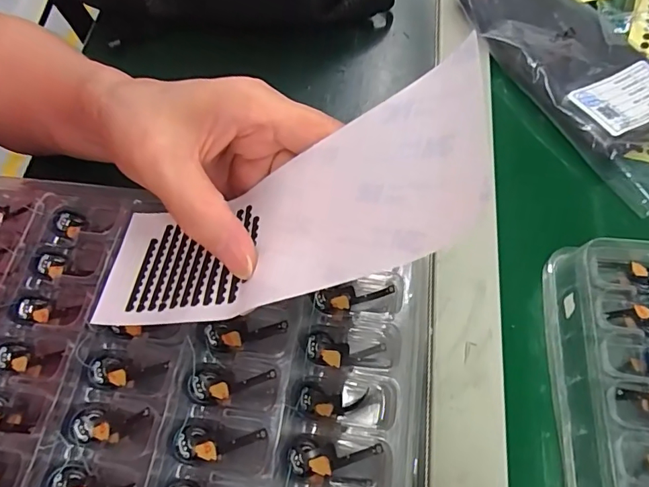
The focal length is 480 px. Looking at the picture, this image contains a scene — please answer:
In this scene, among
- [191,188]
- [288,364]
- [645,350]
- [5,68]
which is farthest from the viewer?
[5,68]

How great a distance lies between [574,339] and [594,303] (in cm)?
2.3

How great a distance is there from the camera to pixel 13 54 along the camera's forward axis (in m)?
0.315

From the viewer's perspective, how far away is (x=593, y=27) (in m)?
0.372

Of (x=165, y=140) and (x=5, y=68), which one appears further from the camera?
(x=5, y=68)

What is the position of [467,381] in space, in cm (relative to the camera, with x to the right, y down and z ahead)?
(8.2, 7.9, 27.3)

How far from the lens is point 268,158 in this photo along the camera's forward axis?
20.1 centimetres

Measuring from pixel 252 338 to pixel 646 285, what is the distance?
223mm

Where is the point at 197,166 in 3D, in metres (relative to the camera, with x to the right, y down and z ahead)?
(-0.051, -0.031, 0.191)

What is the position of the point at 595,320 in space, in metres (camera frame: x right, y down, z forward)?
(0.148, 0.042, 0.262)

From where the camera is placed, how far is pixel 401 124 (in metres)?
0.149

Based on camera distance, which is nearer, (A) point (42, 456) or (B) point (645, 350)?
(A) point (42, 456)

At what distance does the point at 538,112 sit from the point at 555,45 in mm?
59

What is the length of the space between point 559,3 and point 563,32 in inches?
1.23

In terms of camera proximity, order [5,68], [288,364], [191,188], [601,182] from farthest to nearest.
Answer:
1. [601,182]
2. [5,68]
3. [288,364]
4. [191,188]

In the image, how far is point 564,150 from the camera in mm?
357

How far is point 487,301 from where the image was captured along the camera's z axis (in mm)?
292

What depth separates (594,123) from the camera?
33.0 cm

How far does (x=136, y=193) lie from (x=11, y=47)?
0.170m

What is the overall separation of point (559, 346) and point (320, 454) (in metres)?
0.158

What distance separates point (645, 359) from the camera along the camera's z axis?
0.839ft

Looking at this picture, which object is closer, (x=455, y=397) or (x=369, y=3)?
(x=455, y=397)

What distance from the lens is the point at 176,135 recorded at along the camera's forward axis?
19.0 cm
